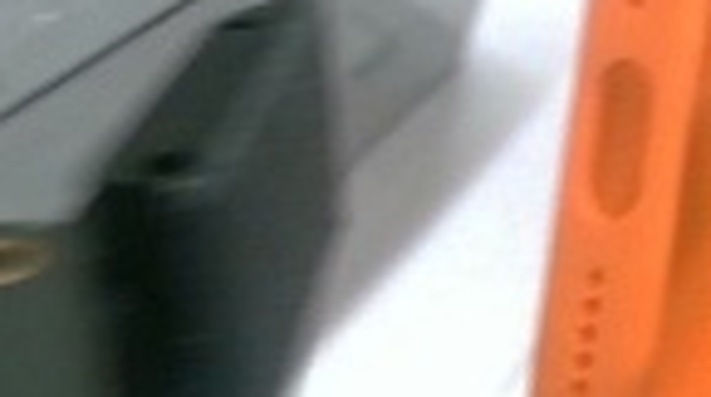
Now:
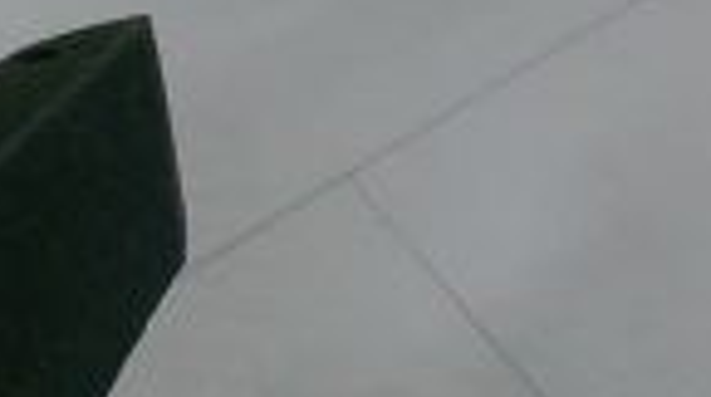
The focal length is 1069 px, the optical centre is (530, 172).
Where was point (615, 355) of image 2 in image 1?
out of view
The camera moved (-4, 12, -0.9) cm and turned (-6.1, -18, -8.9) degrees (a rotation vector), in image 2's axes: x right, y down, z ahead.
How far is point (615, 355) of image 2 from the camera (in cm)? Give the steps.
Same point in image 1: out of view, so can't triangulate
Depth: about 16.5 cm
